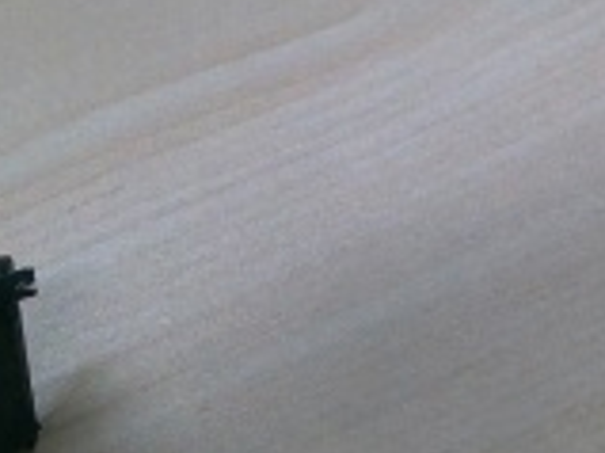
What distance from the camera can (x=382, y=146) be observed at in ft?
0.382

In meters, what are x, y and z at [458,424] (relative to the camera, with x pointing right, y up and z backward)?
(0.019, -0.024, -0.098)

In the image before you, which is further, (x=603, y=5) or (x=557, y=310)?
(x=603, y=5)

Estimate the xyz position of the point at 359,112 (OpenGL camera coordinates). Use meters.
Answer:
(0.008, 0.016, -0.119)

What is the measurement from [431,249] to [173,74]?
47 millimetres

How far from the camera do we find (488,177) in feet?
0.371

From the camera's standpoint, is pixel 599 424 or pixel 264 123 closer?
pixel 599 424

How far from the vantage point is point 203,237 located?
112 mm

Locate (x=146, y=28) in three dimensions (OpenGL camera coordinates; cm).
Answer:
(-2.3, 3.0, -12.8)

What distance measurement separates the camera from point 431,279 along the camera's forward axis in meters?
0.107

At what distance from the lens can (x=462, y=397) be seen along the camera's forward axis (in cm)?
10.0

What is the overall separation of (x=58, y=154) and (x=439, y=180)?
53mm

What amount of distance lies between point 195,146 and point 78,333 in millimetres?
31

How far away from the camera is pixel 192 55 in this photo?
12.5cm

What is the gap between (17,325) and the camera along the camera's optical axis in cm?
8.6

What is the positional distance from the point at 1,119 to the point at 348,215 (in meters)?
0.052

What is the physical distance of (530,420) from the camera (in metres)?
0.098

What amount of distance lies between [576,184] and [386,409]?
41 mm

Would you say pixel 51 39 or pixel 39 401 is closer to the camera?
pixel 39 401

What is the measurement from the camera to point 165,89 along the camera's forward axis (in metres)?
0.123

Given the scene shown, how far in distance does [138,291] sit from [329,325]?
25mm
